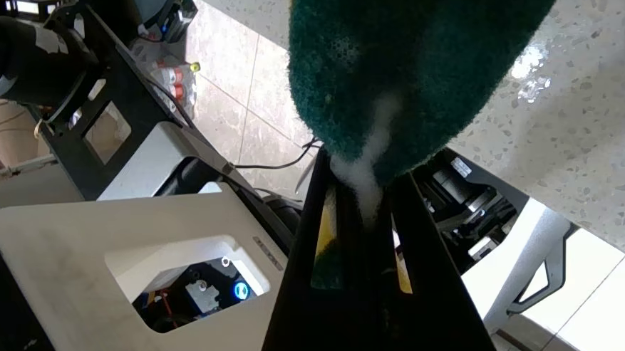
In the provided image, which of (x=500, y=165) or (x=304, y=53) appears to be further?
(x=500, y=165)

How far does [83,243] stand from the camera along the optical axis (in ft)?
0.884

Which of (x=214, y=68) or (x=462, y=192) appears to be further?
(x=214, y=68)

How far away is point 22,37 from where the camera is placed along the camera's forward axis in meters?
0.464

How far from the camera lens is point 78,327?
22.6cm

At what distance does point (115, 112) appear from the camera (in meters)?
0.520

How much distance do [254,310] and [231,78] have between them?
1471 mm

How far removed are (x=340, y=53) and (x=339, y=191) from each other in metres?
0.031

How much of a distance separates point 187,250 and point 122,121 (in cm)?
22.4

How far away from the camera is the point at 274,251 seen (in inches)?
17.04

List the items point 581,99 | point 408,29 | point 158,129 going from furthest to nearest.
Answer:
1. point 158,129
2. point 581,99
3. point 408,29

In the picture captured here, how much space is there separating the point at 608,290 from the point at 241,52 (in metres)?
1.321

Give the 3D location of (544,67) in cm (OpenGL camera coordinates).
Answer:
(10.3, 4.8, -20.3)

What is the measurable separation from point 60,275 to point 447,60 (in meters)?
0.232

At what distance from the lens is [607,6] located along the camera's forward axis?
180 mm

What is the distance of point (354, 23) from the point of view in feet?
0.294

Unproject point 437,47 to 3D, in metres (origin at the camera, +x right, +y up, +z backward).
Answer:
(0.024, 0.025, -0.090)

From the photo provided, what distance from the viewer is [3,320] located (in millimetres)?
211

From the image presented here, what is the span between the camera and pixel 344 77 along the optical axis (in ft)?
0.307

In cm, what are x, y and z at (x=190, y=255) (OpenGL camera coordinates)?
(-10.1, -6.6, -38.0)

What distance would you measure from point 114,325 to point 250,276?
0.176 m

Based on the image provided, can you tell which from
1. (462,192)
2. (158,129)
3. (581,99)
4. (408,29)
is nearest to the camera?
(408,29)
